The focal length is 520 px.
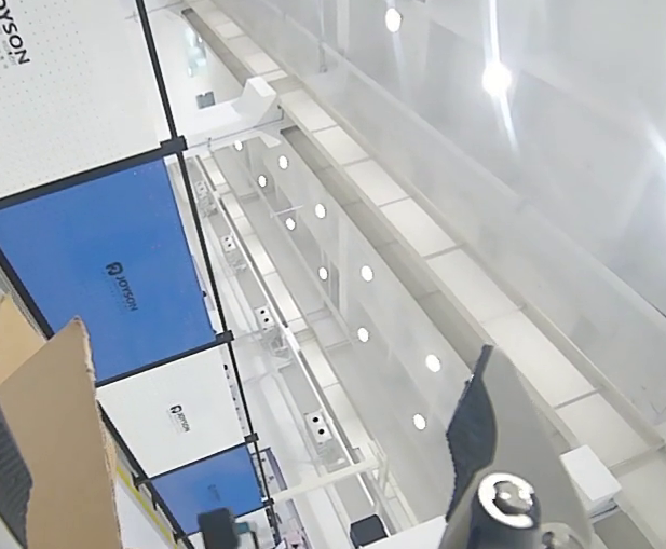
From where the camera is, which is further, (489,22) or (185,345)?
(489,22)

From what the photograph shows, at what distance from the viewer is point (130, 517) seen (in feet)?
11.485

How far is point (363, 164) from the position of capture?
7760mm

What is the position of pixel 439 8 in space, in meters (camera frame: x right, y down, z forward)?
(1.118, -2.888, 6.153)

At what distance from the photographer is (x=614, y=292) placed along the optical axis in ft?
18.519

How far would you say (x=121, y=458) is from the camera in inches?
147.20

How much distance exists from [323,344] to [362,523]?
2.630 metres

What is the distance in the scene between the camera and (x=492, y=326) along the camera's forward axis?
6.464 m

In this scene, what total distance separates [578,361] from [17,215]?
5.889 meters

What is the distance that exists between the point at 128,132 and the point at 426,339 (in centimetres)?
563.6

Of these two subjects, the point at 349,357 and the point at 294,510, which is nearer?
the point at 294,510

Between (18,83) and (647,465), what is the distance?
6.147 m

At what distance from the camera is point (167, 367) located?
337.7 cm

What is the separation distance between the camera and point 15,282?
2.474 meters

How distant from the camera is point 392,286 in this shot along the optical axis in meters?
7.619

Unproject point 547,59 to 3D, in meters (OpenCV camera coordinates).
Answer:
(1.943, -1.974, 5.365)

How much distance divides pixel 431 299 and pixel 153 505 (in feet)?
14.826

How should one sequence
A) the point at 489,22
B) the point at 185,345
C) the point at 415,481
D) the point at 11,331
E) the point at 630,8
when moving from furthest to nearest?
1. the point at 415,481
2. the point at 489,22
3. the point at 630,8
4. the point at 185,345
5. the point at 11,331

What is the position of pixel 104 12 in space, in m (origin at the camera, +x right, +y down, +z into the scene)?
(-0.902, -1.055, 1.990)

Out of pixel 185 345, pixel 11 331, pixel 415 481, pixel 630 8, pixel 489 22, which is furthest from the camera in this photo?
pixel 415 481

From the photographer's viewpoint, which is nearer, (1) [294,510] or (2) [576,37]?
(2) [576,37]

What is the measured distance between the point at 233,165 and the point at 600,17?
5.125 m

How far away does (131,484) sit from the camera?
148.80 inches
